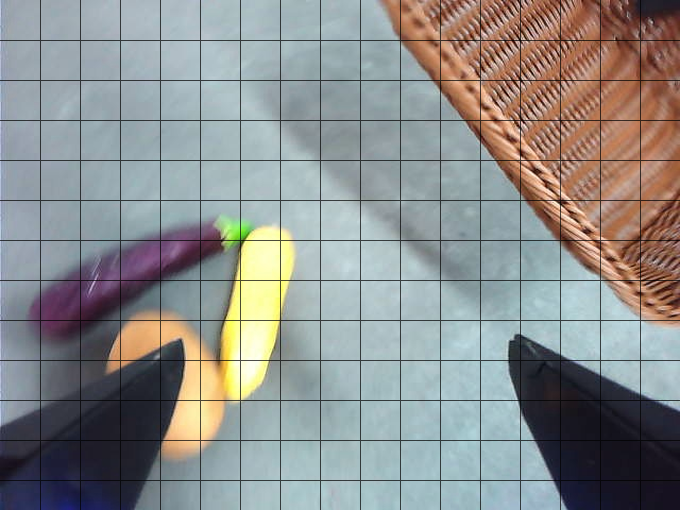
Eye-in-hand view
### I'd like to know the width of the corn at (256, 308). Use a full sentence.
The estimated width of the corn at (256, 308) is 4 cm.

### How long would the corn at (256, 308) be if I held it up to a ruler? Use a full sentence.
Taking its longest dimension, the corn at (256, 308) measures about 14 cm.

